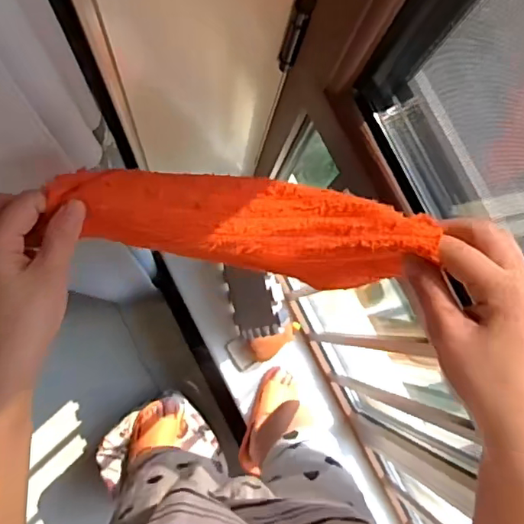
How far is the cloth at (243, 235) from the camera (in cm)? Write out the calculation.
Endpoints: (56, 175), (438, 260)
True span ≈ 26.3 cm
Span in the image = √((438 - 56)² + (260 - 175)²) = 391 px
Focal length ≈ 550 px
Depth = focal length · true span / span in the image = 550 · 26.3 / 391 = 37.0 cm
